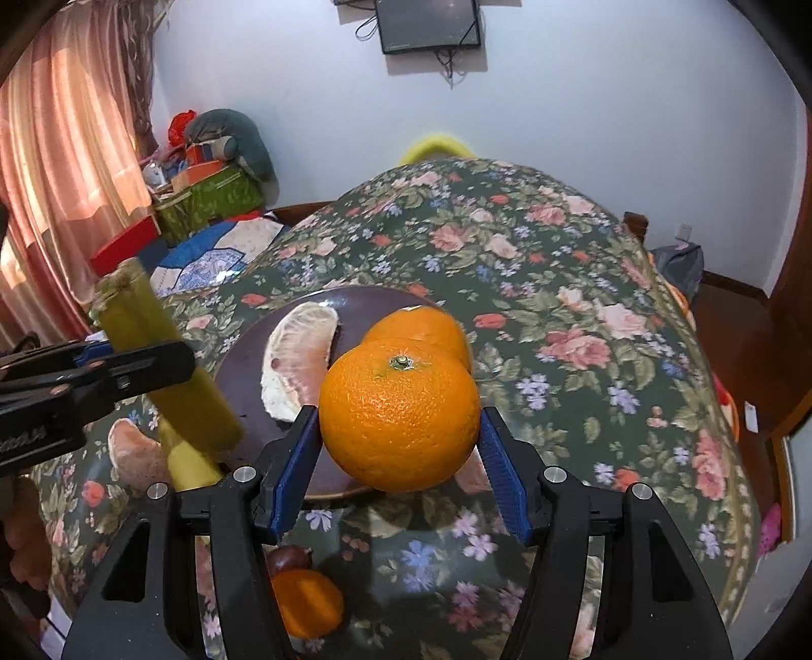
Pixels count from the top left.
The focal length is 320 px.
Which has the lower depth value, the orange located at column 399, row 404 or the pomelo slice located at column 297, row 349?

orange

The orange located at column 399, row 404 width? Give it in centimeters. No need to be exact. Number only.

5

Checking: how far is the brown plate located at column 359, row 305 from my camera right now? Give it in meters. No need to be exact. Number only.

0.27

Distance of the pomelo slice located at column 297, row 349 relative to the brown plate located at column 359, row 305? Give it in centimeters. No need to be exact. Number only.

7

